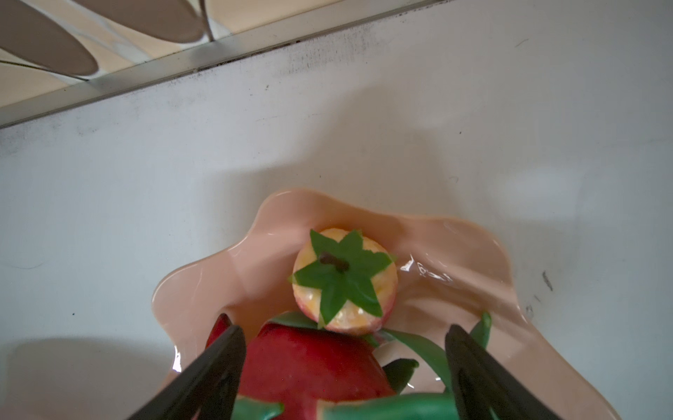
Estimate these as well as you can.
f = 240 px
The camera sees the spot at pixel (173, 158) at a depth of 220 mm.
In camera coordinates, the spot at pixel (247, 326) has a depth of 162 mm.
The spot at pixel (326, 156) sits 191 mm from the camera.
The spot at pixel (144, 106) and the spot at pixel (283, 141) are 150 mm apart.
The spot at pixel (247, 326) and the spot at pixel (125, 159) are 204 mm apart.
